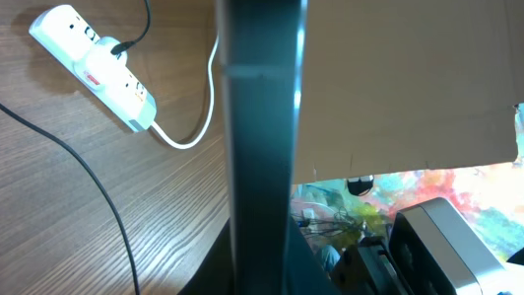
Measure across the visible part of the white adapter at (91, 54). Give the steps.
Actual size ≈ 20.4 cm
Endpoints: (46, 12), (155, 114)
Size in pixels = sqrt((155 - 46)^2 + (114 - 12)^2) = 149 px
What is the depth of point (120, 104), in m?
0.47
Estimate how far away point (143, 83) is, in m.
0.55
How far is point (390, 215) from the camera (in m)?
2.36
